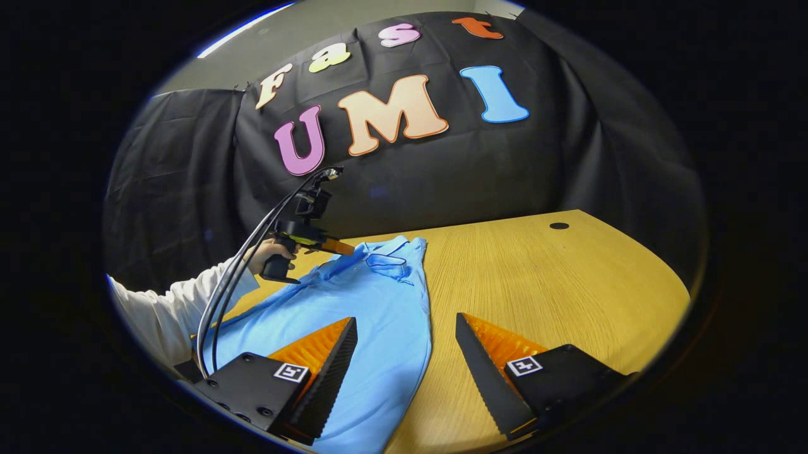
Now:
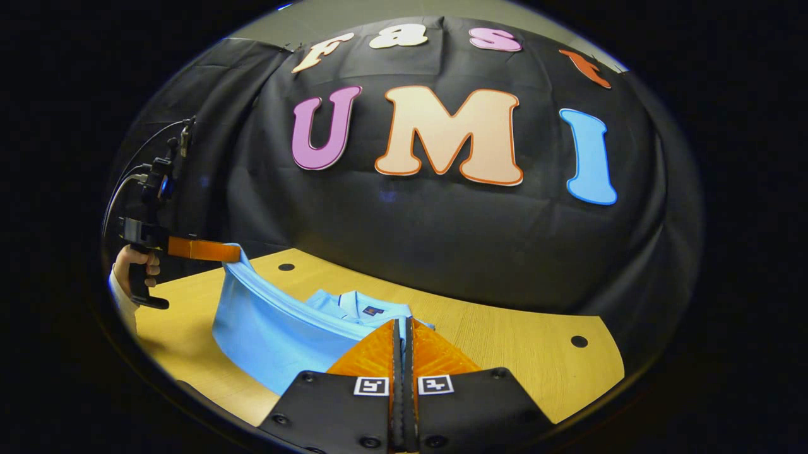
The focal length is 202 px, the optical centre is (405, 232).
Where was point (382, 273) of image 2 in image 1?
[385, 226]
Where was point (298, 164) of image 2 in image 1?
[293, 174]
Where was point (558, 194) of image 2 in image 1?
[478, 125]
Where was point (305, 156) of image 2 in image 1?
[297, 166]
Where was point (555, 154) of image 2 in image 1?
[466, 101]
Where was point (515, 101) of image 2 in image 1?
[425, 78]
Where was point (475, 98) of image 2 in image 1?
[397, 86]
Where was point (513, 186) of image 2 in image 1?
[444, 132]
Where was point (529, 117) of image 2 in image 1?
[438, 84]
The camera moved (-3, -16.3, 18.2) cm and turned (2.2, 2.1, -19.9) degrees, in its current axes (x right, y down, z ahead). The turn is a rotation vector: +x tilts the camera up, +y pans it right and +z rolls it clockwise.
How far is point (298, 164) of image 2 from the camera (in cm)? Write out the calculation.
Same point in image 1: (293, 174)
Lens distortion: too large to triangulate
Estimated depth ≈ 56.9 cm
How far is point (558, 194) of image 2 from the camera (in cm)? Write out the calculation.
Same point in image 1: (478, 125)
Lens distortion: too large to triangulate
Estimated depth ≈ 36.1 cm
